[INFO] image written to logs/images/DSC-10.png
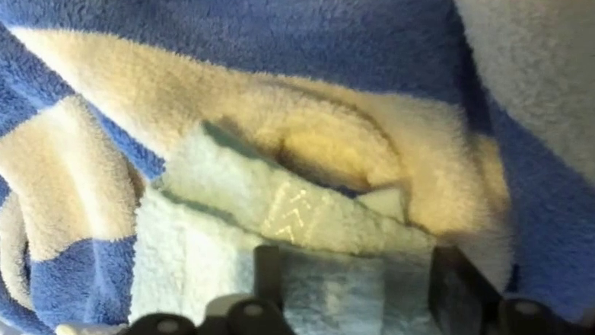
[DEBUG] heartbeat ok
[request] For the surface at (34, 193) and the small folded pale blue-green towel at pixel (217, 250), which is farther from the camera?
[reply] The surface at (34, 193)
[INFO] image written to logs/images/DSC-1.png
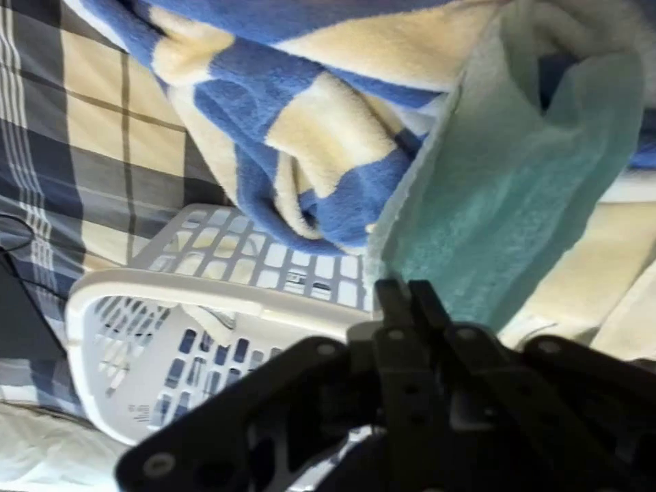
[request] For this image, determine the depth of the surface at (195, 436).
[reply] About 9 cm
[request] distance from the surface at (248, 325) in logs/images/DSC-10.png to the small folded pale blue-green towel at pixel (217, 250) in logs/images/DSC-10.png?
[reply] About 6 cm
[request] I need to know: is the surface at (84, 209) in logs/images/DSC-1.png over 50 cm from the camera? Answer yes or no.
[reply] Yes
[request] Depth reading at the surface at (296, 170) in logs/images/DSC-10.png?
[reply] About 20 cm
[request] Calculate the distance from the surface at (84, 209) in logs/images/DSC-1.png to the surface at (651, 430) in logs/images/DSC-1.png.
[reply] About 84 cm
